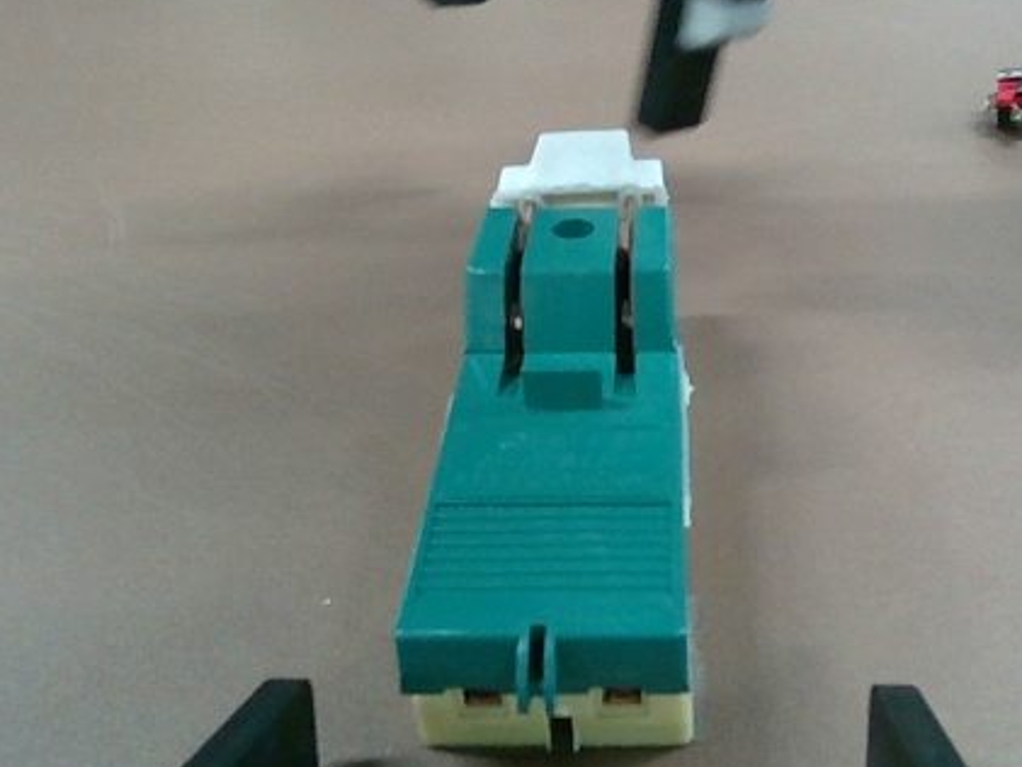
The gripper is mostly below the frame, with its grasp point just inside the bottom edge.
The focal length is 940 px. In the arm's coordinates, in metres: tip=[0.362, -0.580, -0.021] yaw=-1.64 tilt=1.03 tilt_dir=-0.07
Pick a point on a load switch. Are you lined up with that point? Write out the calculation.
Load switch: pixel (554, 496)
Going straight down, the gripper lands at: (589, 739)
Gap right in the picture ≈ -0.005 m
Gap up in the picture ≈ 0.019 m
Picture right, in the arm's axes = (cos(yaw), sin(yaw)) = (cos(-1.64), sin(-1.64)) = (-0.069, -0.998)
Picture up, in the arm's axes = (-sin(yaw), cos(yaw)) = (0.998, -0.069)
Move = gap right × picture right + gap up × picture up = -0.005 × (-0.069, -0.998) + 0.019 × (0.998, -0.069) = (0.019, 0.004) m
New position = tip + move = (0.362, -0.580) + (0.019, 0.004) = (0.381, -0.576) m
Distance to move = √(0.019² + 0.004²) = 0.019 m
Lined up (within 0.02 m)? 0.019 < 0.02, so yes
